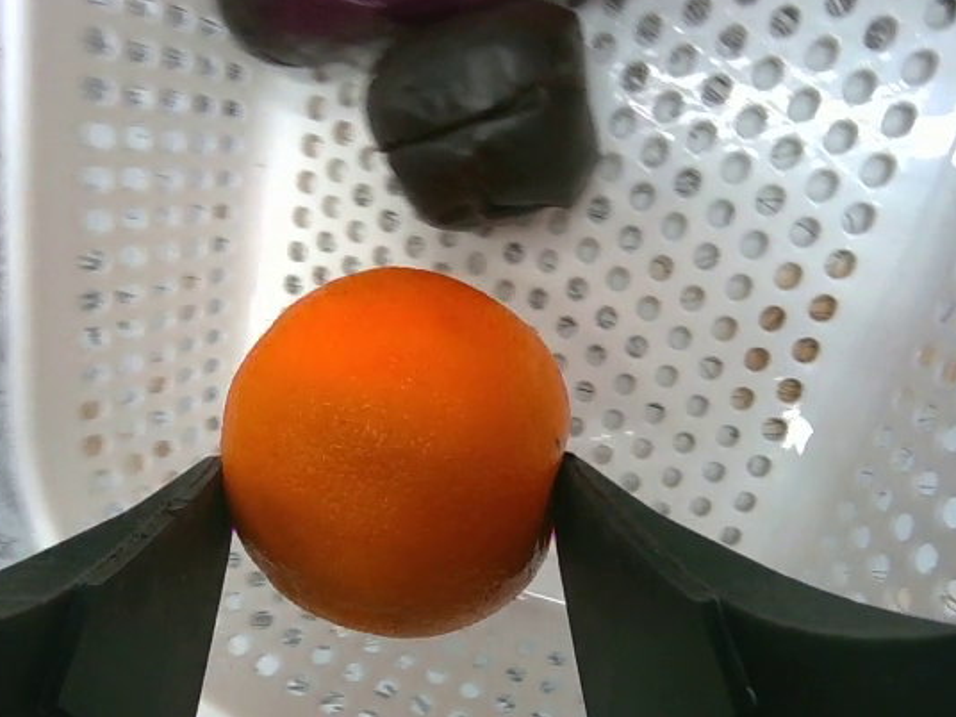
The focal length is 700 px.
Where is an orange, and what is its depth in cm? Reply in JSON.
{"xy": [395, 420], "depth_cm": 11.6}
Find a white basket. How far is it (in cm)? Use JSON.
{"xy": [748, 300], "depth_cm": 19.1}
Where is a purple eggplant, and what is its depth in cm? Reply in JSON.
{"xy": [296, 6], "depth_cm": 17.8}
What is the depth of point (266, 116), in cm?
23.1
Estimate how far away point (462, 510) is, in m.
0.117
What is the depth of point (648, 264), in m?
0.199
